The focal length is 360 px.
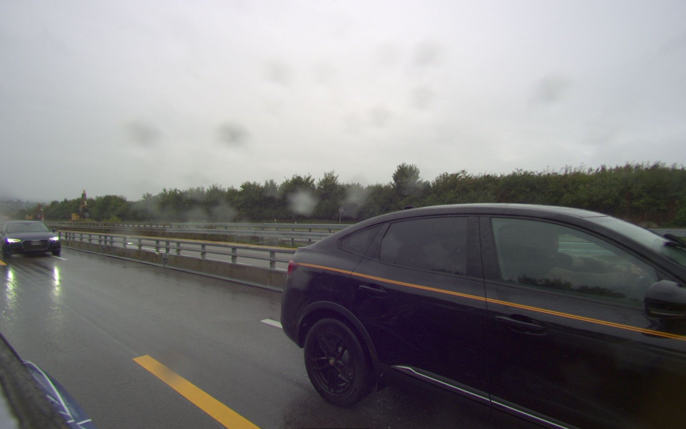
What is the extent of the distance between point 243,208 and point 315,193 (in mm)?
17092

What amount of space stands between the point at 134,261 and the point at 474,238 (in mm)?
13209

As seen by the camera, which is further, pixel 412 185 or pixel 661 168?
pixel 412 185

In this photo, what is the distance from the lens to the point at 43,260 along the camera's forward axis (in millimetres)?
13926

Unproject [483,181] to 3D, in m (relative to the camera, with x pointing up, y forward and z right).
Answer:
(3.43, 39.90, 16.39)

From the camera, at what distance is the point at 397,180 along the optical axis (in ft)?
150

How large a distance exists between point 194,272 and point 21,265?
1035 cm

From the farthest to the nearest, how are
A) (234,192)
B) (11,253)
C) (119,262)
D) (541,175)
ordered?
1. (234,192)
2. (541,175)
3. (11,253)
4. (119,262)

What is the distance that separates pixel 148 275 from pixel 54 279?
8.61ft

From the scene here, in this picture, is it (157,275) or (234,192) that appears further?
(234,192)

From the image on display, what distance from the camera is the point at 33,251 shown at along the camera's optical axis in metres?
14.8

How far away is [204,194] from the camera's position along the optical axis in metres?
76.7

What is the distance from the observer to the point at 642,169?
30335 mm

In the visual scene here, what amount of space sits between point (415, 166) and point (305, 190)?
1839 centimetres

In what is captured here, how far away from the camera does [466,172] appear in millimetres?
39950

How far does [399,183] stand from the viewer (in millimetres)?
44350

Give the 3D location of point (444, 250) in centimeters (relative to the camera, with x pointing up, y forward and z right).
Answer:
(-32, 321, 96)

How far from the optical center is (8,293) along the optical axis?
7.41m

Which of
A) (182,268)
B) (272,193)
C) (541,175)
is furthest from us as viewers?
(272,193)

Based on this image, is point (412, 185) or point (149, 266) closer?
point (149, 266)

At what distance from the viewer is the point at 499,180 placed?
39763mm

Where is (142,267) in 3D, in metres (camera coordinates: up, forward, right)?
(-1.70, 11.45, -6.27)

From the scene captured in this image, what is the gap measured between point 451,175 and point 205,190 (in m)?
50.7
